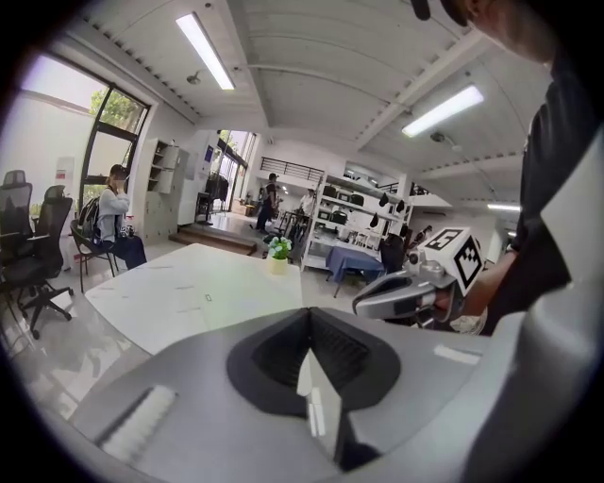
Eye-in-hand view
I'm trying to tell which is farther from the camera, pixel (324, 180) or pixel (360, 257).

Pixel (324, 180).

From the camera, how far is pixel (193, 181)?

2.68m.

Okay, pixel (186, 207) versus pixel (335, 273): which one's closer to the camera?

Pixel (335, 273).

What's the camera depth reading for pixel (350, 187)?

2.80m.

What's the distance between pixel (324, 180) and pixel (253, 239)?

2.02m.

